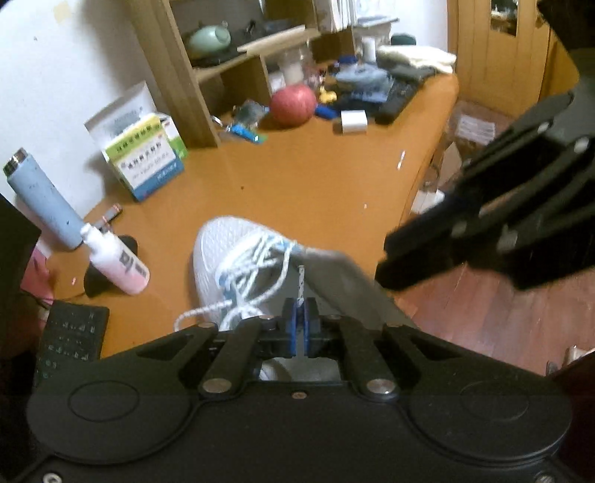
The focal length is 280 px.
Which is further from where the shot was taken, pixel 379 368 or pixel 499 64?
pixel 499 64

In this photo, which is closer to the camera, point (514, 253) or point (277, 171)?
point (514, 253)

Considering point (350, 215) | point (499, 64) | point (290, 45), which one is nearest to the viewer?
point (350, 215)

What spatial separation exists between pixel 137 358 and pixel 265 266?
139mm

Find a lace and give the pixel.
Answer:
(302, 286)

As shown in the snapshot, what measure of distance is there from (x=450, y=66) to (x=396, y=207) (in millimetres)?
568

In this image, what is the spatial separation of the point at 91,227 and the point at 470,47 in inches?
100.48

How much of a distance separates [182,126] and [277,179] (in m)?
0.29

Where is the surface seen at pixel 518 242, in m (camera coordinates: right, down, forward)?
(0.065, 0.001, 0.063)

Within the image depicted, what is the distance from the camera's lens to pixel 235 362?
71 mm

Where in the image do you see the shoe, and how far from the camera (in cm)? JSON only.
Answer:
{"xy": [223, 245], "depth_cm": 24.9}

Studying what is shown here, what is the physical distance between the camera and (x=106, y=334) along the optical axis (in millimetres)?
276

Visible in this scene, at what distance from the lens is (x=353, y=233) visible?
12.07 inches

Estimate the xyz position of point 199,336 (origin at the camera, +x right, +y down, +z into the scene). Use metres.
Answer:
(-0.034, 0.033, 0.087)

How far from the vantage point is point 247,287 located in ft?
0.64

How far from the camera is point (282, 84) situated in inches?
20.24

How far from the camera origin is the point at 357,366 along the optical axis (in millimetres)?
68

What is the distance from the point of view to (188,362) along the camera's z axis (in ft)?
0.23

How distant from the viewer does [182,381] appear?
6.0 centimetres

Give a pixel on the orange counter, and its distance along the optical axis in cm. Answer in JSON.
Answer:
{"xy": [315, 179], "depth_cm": 37.4}
